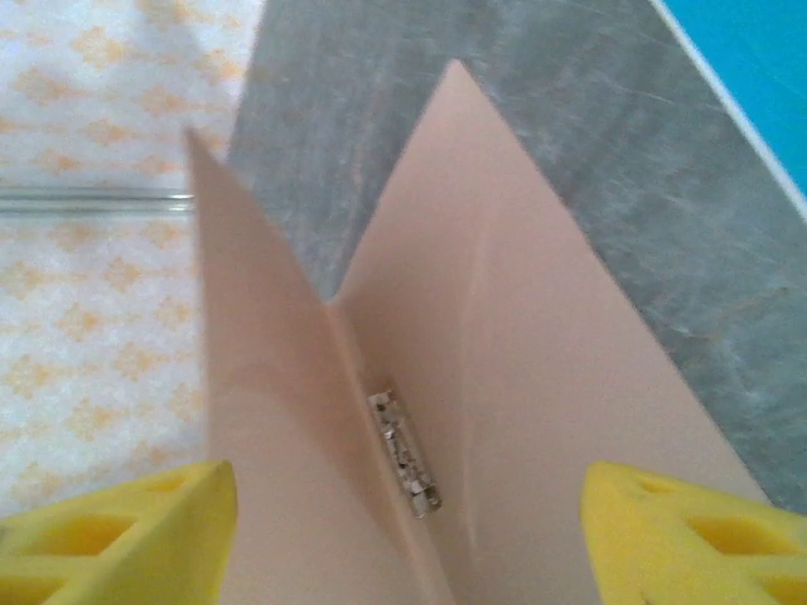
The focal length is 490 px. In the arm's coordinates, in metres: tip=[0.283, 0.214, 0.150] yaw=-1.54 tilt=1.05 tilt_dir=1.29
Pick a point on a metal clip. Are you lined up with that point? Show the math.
Metal clip: pixel (419, 485)
Going straight down, the gripper lands at: (764, 363)
Gap right in the image: about -0.196 m
Gap up in the image: about -0.143 m
Image right, in the arm's axes = (cos(yaw), sin(yaw)) = (cos(-1.54), sin(-1.54)) = (0.031, -1.000)
Image up, in the arm's axes = (-sin(yaw), cos(yaw)) = (1.000, 0.031)
Move = gap right * image right + gap up * image up = -0.196 * (0.031, -1.000) + (-0.143) * (1.000, 0.031) = (-0.149, 0.192) m
New position = tip + move = (0.283, 0.214) + (-0.149, 0.192) = (0.134, 0.406) m
Distance to move = sqrt((-0.149)^2 + 0.192^2) = 0.243 m
Lined up (within 0.02 m)? 0.243 >= 0.02, so no
